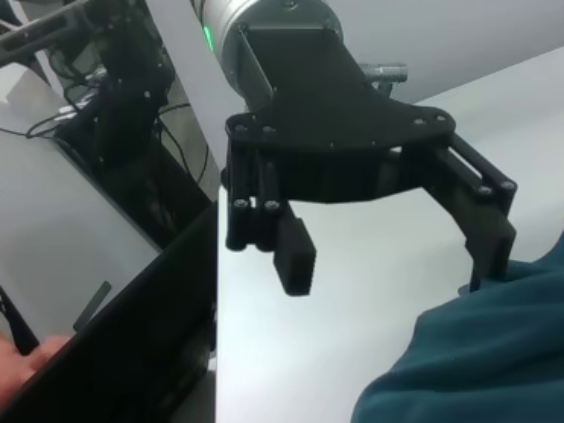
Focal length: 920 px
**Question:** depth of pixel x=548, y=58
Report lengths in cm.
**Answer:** approximately 77.1 cm

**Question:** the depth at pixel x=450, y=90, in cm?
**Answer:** approximately 79.7 cm

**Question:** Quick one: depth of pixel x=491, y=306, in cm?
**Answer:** approximately 41.7 cm

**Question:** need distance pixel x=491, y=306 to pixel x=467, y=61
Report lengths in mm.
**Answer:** approximately 493 mm

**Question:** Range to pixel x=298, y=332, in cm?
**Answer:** approximately 53.6 cm

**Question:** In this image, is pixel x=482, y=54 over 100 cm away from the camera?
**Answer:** no

